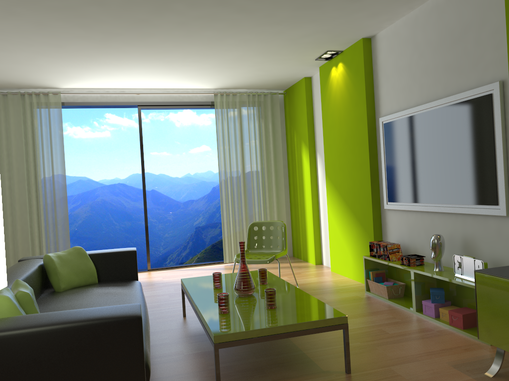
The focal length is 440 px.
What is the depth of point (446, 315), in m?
3.39
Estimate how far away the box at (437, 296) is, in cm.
357.6
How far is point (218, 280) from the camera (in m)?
3.54
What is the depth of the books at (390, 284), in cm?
423.5
